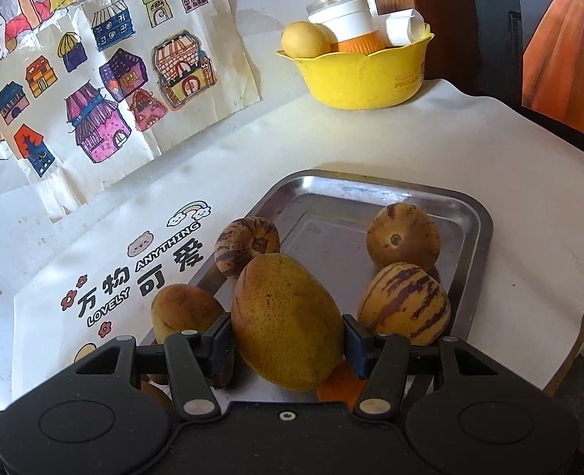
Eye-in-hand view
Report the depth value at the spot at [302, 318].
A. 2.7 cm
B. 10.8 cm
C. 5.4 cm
B.

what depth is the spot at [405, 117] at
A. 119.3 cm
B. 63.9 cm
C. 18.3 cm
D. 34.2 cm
D.

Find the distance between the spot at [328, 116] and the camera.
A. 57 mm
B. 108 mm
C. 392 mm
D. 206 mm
C.

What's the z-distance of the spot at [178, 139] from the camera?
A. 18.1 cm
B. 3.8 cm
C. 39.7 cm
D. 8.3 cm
C.

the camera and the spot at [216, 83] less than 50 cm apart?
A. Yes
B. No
A.

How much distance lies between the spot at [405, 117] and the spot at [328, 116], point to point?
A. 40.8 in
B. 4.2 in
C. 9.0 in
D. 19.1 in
B.

